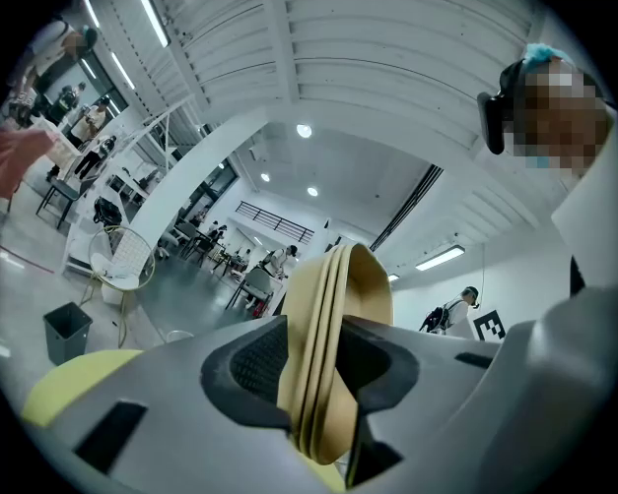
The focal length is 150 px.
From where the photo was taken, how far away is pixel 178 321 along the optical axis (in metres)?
1.029

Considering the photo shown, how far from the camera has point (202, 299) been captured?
1.816 m

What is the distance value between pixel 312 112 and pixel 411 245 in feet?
8.974

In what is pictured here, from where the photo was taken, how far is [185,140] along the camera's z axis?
1.280 m

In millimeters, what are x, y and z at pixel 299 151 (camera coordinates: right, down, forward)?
(-364, -3622, 5020)

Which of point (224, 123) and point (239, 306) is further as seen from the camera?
point (239, 306)

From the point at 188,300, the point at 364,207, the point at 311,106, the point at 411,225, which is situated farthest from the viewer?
the point at 364,207

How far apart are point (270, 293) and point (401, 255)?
2.849m

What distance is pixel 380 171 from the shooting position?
14.349ft

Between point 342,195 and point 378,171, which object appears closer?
point 378,171

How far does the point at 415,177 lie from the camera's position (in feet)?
12.675

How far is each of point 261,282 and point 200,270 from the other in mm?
2060

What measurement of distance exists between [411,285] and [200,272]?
5.201 metres

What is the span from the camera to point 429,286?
2.737 m

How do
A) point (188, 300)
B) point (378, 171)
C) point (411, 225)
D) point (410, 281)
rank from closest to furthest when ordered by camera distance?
point (188, 300), point (411, 225), point (410, 281), point (378, 171)

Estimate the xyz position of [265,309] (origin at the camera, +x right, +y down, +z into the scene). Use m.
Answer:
(-0.757, 1.101, 2.447)

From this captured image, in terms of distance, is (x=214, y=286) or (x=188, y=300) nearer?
(x=188, y=300)

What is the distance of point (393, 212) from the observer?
5561mm

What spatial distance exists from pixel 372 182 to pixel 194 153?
5350 millimetres

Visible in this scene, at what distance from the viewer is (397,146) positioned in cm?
114.0

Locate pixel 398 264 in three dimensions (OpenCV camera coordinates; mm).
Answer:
(2281, 444, 3464)

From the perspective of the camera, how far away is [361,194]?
5688 millimetres

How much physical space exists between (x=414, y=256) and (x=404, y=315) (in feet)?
4.982
